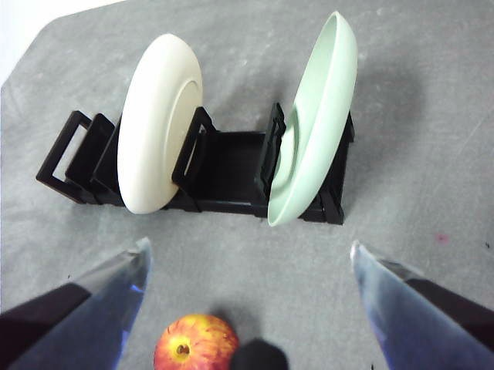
To keep the pale green plate at column 323, row 98 in the shot while discarding one half, left or right, which half goes?
Answer: Left.
In an image editor, if I drag the apple horizontally until it overlaps the gripper, which direction, left or right, do I drag?
Answer: Right.
